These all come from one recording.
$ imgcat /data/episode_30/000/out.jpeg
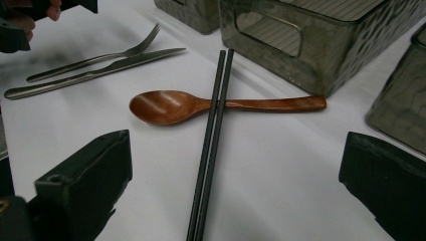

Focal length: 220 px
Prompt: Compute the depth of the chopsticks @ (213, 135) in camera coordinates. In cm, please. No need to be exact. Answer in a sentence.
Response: Judging by eye, the chopsticks @ (213, 135) are 19 centimetres from the camera.

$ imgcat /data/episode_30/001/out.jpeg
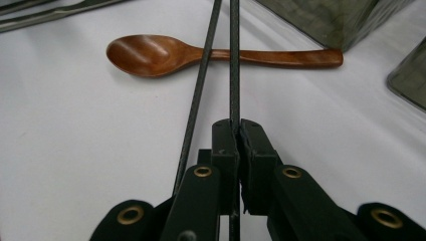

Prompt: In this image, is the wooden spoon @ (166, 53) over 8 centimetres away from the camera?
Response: yes

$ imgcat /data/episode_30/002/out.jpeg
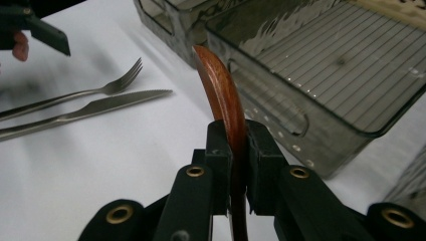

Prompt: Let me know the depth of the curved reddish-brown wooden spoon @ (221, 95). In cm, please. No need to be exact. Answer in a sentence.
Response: Looking through the camera, the curved reddish-brown wooden spoon @ (221, 95) is about 9 centimetres away.

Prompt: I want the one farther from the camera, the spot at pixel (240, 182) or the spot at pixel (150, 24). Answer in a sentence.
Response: Of the two, the spot at pixel (240, 182) and the spot at pixel (150, 24), the farther is the spot at pixel (150, 24).

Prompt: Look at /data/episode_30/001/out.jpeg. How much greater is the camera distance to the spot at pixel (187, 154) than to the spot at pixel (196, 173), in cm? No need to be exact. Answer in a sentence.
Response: The depth of the spot at pixel (187, 154) exceeds that of the spot at pixel (196, 173) by 8 centimetres.

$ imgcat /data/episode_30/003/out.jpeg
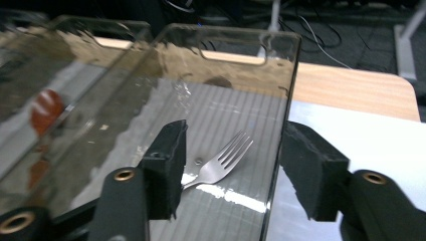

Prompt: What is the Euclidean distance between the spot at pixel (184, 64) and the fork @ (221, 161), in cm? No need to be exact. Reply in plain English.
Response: Straight-line distance, the spot at pixel (184, 64) to the fork @ (221, 161): 15 centimetres.

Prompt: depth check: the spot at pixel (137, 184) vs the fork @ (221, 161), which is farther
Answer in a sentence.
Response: Checking the spot at pixel (137, 184) against the fork @ (221, 161), the farther from the camera turns out to be the fork @ (221, 161).

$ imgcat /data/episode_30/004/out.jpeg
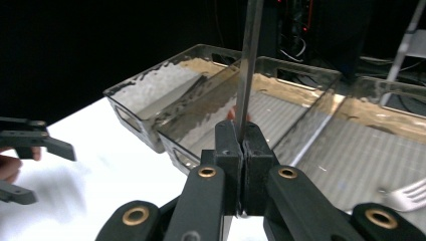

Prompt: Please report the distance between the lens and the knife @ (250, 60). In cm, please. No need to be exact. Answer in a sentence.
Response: Measured from the camera, the knife @ (250, 60) is 8 centimetres away.

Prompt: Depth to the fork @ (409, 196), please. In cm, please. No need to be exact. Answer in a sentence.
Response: Measured from the camera, the fork @ (409, 196) is 24 centimetres away.

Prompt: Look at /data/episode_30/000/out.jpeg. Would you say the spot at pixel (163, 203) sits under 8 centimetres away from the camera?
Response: no

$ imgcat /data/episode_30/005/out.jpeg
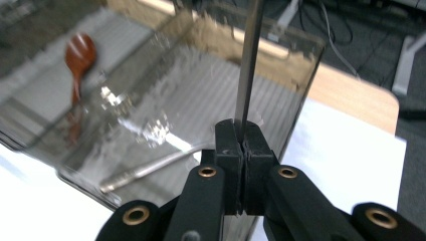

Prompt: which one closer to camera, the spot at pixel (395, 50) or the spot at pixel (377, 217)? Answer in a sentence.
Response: In the depth comparison of the spot at pixel (395, 50) and the spot at pixel (377, 217), the closer one is the spot at pixel (377, 217).

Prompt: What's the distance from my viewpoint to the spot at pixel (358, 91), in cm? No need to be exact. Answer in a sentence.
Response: The range from the camera to the spot at pixel (358, 91) is 32 centimetres.

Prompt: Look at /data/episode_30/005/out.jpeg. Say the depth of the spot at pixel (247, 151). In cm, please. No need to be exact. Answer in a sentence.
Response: The distance between the camera and the spot at pixel (247, 151) comes out to 8 centimetres.

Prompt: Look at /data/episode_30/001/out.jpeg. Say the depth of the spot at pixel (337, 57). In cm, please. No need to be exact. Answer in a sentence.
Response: Looking through the camera, the spot at pixel (337, 57) is about 16 centimetres away.

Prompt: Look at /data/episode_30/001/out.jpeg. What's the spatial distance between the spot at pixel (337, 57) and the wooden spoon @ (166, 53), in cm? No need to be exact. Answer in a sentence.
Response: The real-world distance between the spot at pixel (337, 57) and the wooden spoon @ (166, 53) is approximately 13 centimetres.

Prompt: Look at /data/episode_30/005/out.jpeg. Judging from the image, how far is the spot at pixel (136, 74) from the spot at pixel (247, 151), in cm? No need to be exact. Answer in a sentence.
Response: Measured in 3D, the distance from the spot at pixel (136, 74) to the spot at pixel (247, 151) is 21 centimetres.

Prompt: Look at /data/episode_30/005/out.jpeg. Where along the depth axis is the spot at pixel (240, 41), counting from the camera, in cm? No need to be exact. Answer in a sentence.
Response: Relative to the camera, the spot at pixel (240, 41) sits at a depth of 31 centimetres.

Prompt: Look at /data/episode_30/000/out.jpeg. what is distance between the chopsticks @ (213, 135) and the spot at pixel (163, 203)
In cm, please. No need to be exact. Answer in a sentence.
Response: The actual distance between the chopsticks @ (213, 135) and the spot at pixel (163, 203) is close to 7 centimetres.

